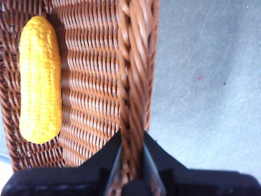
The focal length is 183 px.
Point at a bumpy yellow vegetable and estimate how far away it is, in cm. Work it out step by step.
Position in the image: (40, 80)
Edge pixels: (40, 15), (40, 143)
Size in the image = 143 − 15 = 128 px
True size ≈ 14.6 cm
Distance from the camera = focal length × true size ÷ size in the image = 183 × 14.6 ÷ 128 = 20.9 cm
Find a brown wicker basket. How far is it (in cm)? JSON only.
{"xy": [133, 61], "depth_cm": 9.8}
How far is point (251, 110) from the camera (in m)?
0.28
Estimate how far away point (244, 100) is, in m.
0.28
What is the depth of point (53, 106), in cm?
21.5
